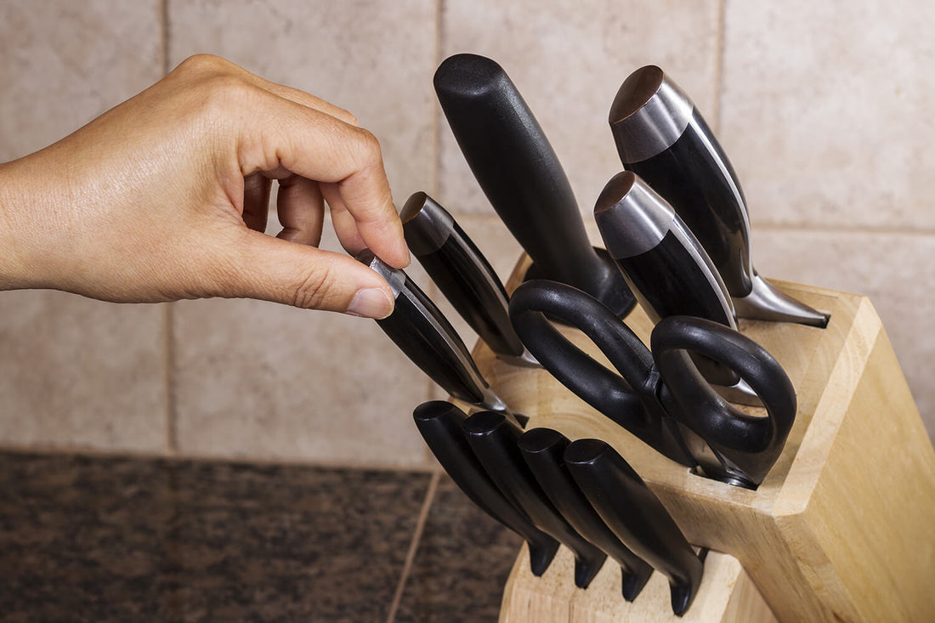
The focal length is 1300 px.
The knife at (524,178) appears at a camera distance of 43.3 centimeters.
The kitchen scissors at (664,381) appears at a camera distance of 39.2 centimeters.
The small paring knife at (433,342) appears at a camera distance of 44.2 centimeters.
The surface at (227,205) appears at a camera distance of 43.9 centimeters.
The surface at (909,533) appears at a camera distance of 49.8 centimeters.
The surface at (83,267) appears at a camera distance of 44.0 centimeters.
